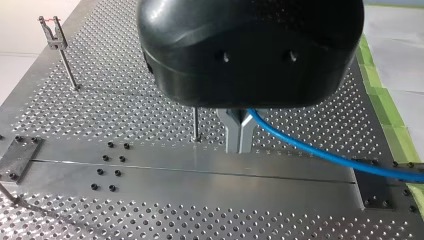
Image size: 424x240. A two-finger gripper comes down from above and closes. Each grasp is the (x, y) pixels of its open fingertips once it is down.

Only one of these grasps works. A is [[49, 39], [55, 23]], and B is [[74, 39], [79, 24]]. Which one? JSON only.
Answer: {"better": "A", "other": "misses"}

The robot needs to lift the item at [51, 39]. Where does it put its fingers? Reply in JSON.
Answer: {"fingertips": [[40, 35], [65, 27]]}

